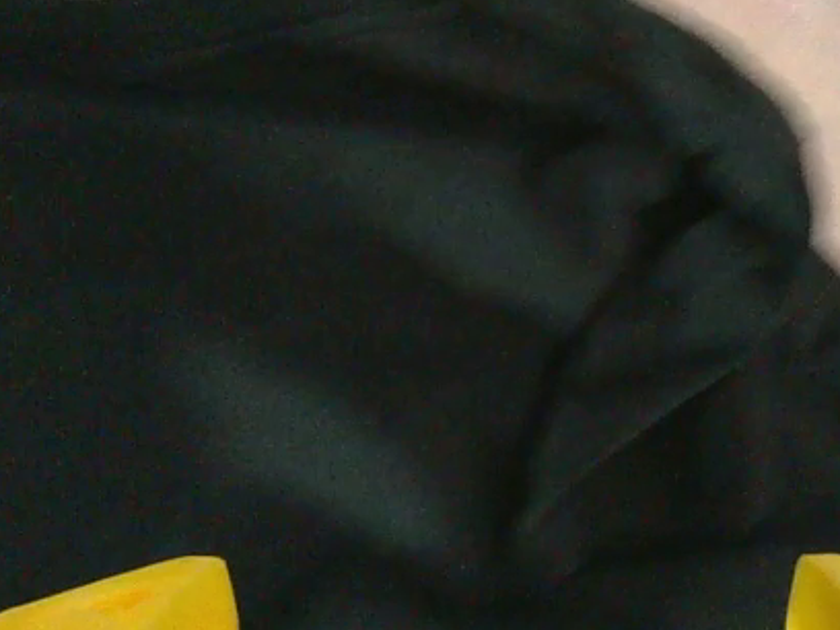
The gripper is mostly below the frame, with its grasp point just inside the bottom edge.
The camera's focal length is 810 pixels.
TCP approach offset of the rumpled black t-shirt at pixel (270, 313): 5.8 inches.
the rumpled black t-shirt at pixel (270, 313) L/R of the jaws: Left.
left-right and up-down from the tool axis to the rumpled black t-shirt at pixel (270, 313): Left by 2.8 inches, then down by 1.5 inches.
